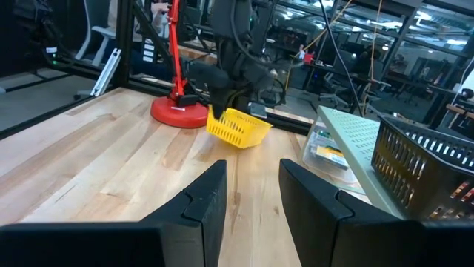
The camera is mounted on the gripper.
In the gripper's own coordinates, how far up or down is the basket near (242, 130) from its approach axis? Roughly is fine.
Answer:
down 11 cm
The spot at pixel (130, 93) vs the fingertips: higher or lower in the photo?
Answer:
higher
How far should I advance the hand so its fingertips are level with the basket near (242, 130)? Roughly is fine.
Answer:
35 cm
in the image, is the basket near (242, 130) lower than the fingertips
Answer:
no
